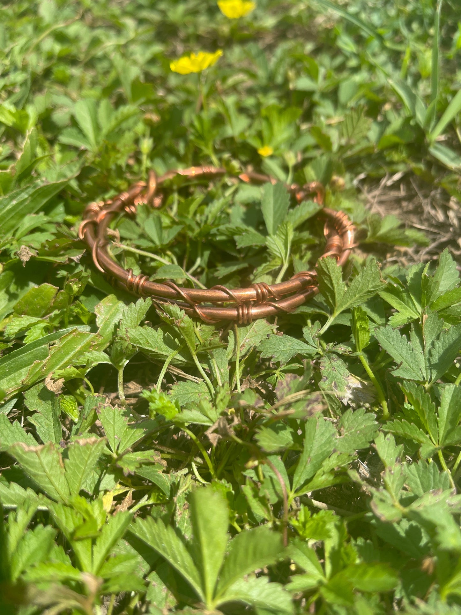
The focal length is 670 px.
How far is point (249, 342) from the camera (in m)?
0.164
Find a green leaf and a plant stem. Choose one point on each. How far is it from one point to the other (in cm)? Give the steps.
Green leaf: at (208, 534), depth ≈ 12.7 cm
Plant stem: at (285, 500), depth ≈ 13.6 cm
Gap across the image ≈ 1.6 cm
Depth gap = 13.6 - 12.7 = 0.9 cm
Distance = sqrt(gap across the image^2 + depth gap^2) = sqrt(1.6^2 + 0.9^2) = 1.8 cm
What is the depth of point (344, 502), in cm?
15.1
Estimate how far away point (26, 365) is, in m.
0.161
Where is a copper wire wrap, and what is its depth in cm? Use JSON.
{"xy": [219, 294], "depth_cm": 16.5}
